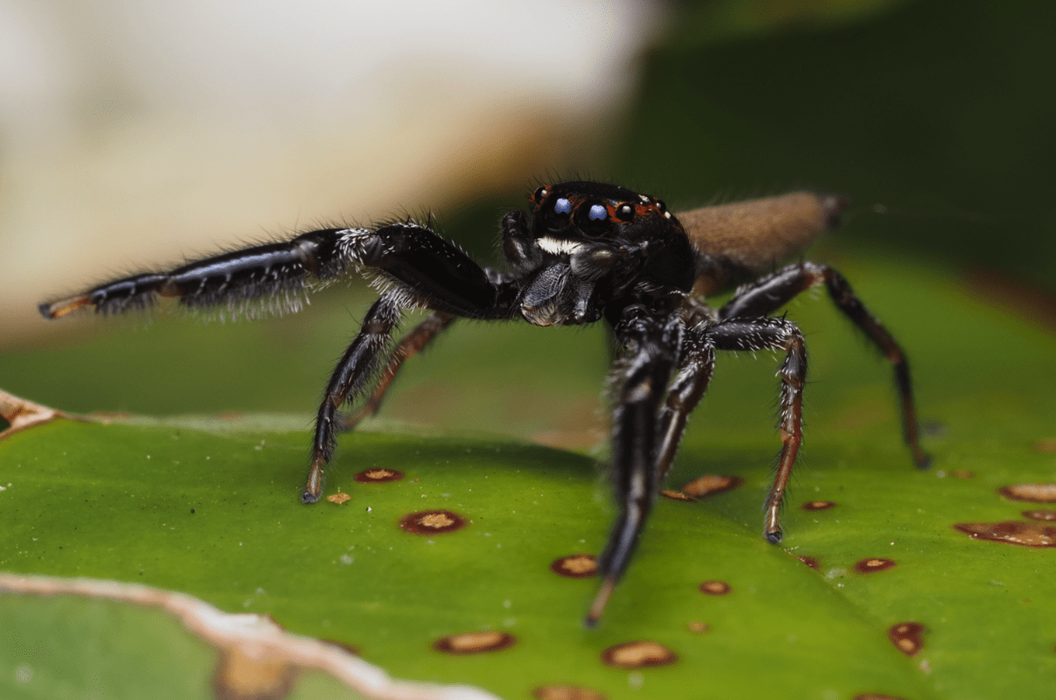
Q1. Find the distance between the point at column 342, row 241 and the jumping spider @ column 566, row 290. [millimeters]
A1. 4 mm.

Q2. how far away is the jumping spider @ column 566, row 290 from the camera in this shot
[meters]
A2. 0.020 m.

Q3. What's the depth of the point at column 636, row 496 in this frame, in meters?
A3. 0.015 m.

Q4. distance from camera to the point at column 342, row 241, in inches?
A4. 0.7 in.

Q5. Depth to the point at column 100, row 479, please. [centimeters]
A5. 1.7 cm.

